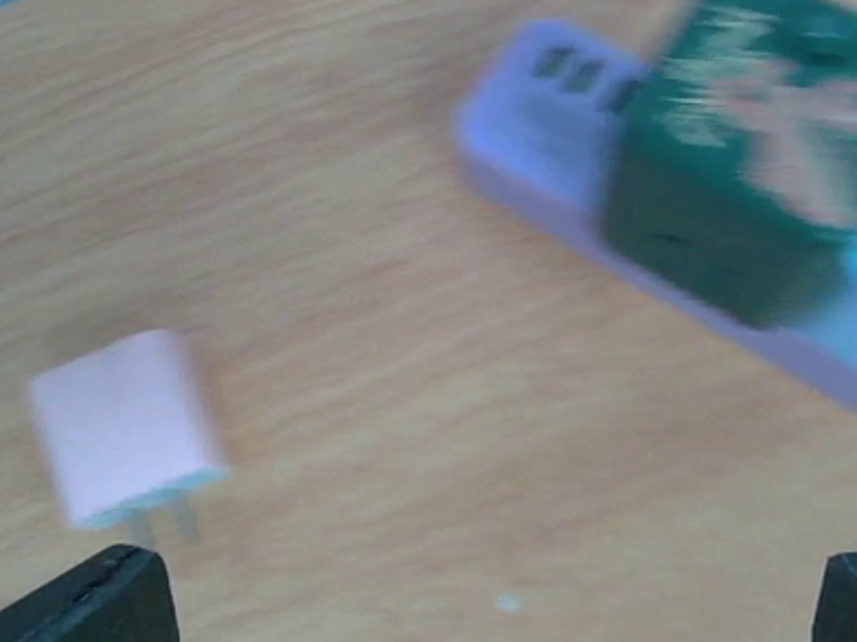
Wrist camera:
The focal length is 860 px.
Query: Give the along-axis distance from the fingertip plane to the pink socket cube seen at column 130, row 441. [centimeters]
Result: 11.4 cm.
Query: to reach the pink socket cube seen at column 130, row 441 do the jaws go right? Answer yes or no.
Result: No.
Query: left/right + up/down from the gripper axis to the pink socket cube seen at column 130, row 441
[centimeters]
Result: 9.8 cm to the left and 6.2 cm down.
